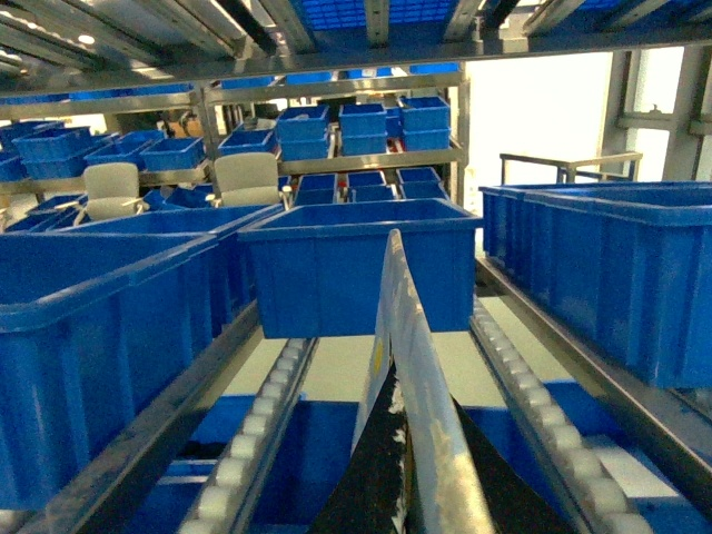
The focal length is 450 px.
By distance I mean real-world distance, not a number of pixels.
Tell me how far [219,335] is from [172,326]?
137 millimetres

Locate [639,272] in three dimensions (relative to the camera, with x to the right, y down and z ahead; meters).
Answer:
(0.256, -0.005, 0.411)

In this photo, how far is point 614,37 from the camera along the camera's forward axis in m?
0.883

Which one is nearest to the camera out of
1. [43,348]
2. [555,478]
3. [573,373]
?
[43,348]

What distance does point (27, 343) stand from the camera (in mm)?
308

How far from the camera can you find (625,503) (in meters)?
0.330

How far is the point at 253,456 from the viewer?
0.416 m

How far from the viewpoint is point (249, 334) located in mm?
685

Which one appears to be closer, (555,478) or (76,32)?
(555,478)

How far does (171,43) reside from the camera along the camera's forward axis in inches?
34.65

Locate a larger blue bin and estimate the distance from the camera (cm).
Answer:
[606,273], 47.1 cm

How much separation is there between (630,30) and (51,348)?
1085mm

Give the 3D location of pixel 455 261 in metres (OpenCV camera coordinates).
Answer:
(0.135, -0.023, 0.659)

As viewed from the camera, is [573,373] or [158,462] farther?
[573,373]

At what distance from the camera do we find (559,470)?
37.4cm

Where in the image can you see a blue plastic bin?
(354, 268)

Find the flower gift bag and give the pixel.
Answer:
(411, 368)

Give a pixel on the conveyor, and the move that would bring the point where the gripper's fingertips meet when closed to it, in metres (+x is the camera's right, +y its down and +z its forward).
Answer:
(258, 427), offset (-0.116, 0.131, 0.353)

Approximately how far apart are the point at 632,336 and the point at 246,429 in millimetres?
394

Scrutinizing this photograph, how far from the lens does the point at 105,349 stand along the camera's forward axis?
386 mm

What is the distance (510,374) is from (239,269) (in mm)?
442
